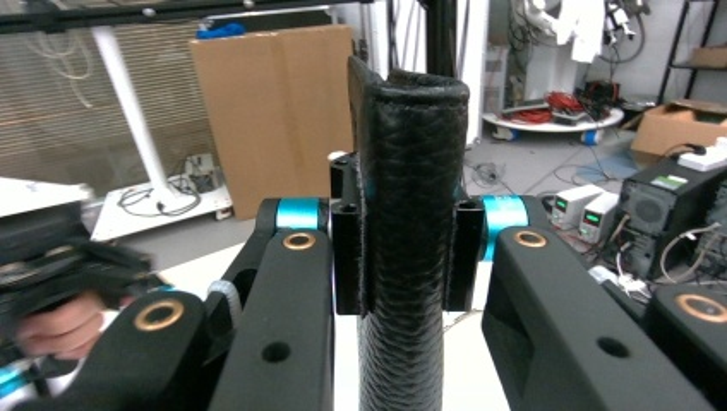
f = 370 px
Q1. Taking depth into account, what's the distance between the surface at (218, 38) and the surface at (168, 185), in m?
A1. 0.9

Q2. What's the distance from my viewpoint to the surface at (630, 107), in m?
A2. 2.4

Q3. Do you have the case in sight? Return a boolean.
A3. true

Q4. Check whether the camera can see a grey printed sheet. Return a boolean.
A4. false

